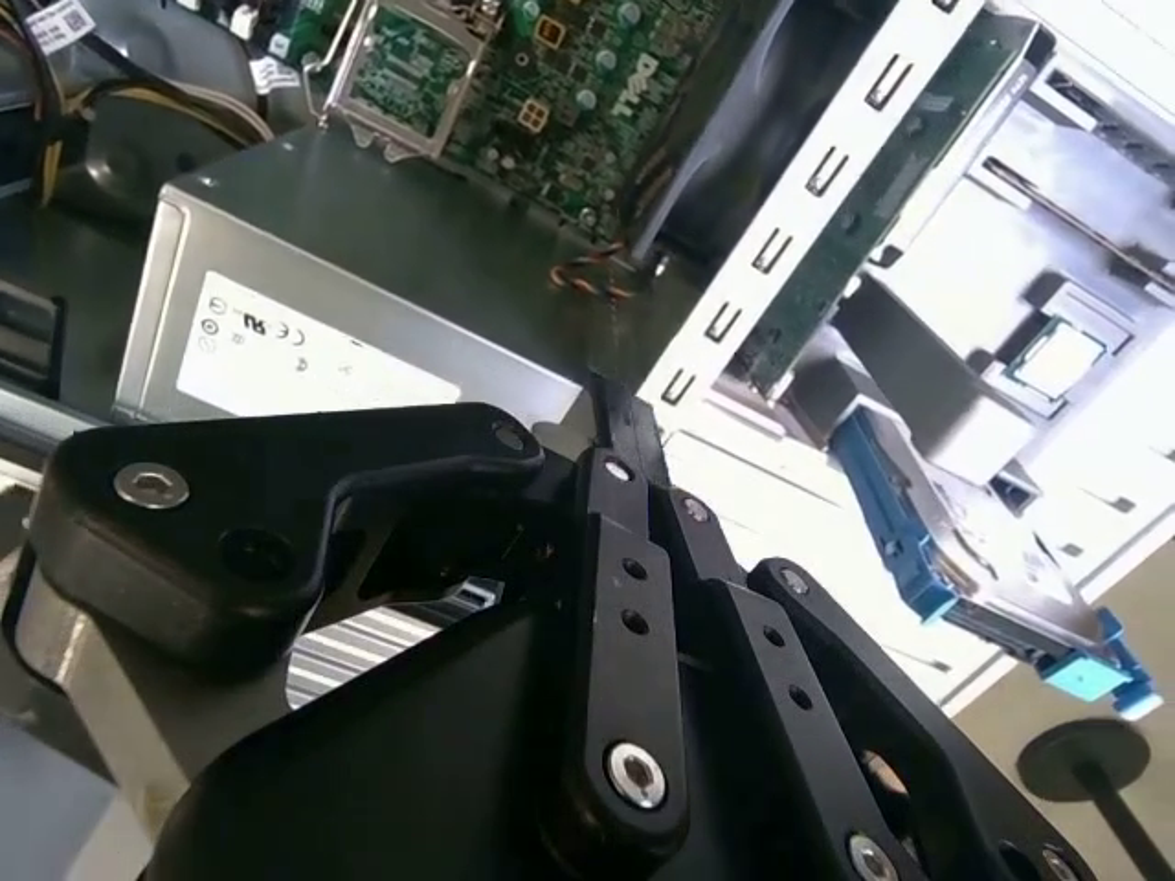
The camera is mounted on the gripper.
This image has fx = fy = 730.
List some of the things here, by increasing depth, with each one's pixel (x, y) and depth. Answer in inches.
silver power supply unit: [305, 270]; 8.0 in
green circuit board: [994, 43]; 10.0 in
green circuit board: [562, 105]; 12.2 in

